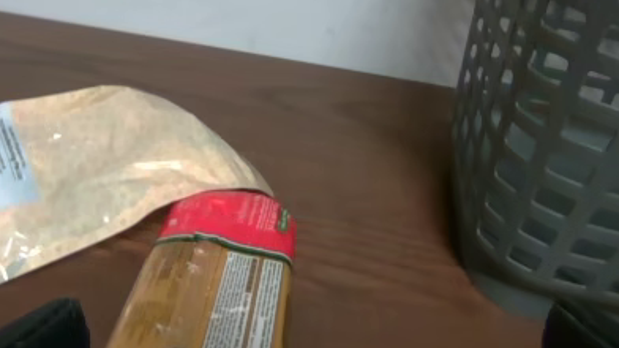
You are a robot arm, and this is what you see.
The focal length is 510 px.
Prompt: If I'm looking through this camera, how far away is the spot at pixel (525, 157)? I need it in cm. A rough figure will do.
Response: 29 cm

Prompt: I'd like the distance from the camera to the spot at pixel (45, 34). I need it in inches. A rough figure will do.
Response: 22 in

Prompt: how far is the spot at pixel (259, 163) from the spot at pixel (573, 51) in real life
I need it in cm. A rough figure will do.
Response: 26 cm

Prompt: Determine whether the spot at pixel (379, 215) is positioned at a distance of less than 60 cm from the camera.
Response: Yes

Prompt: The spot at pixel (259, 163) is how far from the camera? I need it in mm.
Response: 429 mm

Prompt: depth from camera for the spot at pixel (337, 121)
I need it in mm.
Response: 511 mm

